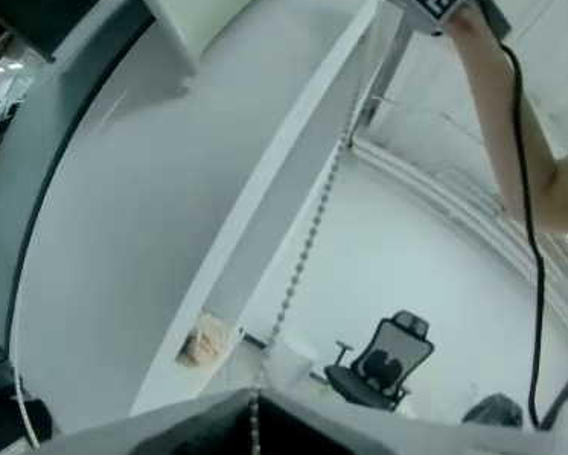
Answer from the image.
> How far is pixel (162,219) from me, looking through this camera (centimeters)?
About 26.9cm.
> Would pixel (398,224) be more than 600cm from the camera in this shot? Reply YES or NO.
NO.
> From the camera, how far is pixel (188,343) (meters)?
About 0.757m.
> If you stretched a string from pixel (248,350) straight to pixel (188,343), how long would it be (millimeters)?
About 1676mm.
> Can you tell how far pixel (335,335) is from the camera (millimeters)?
About 2436mm.
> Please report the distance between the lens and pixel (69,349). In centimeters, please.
About 23.2cm.
